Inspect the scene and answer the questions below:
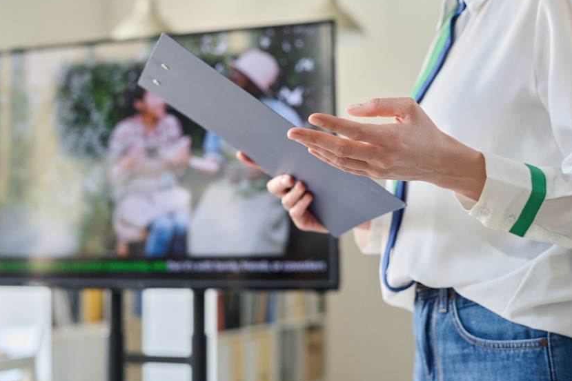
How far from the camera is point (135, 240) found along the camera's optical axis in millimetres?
1886

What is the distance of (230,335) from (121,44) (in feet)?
5.18

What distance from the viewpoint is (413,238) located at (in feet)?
2.89

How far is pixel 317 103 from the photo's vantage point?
1760 mm

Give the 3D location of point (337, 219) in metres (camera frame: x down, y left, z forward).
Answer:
(0.05, -0.08, 1.02)

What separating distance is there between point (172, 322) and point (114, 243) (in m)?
1.07

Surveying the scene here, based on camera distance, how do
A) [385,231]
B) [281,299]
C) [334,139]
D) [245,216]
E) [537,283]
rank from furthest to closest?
[281,299], [245,216], [385,231], [537,283], [334,139]

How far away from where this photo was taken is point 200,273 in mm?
1820

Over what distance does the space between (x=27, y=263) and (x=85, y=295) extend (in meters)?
1.34

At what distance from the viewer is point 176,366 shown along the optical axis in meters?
2.72

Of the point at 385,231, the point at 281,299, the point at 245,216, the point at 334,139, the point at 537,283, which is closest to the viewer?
the point at 334,139

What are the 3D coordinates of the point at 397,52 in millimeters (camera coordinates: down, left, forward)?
(-735, -593, 3494)

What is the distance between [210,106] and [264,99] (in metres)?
0.95

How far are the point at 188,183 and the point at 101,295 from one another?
5.43ft

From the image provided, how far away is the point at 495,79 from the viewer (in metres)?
0.83

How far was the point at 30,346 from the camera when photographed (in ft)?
7.10

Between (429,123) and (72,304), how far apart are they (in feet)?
9.57

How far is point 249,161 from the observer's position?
1058 millimetres

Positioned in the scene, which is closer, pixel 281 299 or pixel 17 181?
pixel 17 181

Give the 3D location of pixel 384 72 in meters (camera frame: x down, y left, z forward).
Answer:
(-0.64, -0.53, 3.52)

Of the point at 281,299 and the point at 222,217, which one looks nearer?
the point at 222,217

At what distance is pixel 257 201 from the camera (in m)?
1.82
